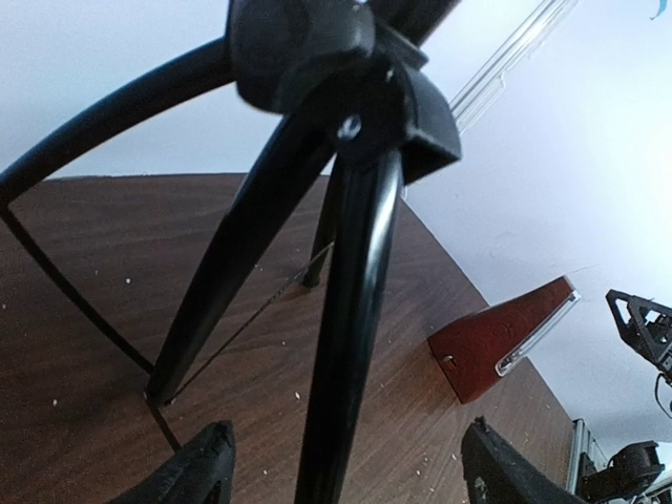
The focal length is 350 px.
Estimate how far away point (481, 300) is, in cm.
68.0
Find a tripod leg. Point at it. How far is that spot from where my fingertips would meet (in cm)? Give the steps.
Where the fingertips would meet: pixel (349, 442), depth ≈ 9.3 cm
Tripod leg: pixel (353, 301), depth ≈ 7.2 cm
Forward = object depth - fingertip depth = 7.2 - 9.3 = -2.1 cm
Right of the fingertips ≈ 0.1 cm
Down from the fingertips ≈ -4.4 cm
Straight-line distance = √(forward² + right² + down²) = √((-2.1)² + 0.1² + (-4.4)²) = 4.9 cm
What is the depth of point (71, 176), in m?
0.279
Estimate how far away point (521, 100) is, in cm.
62.9
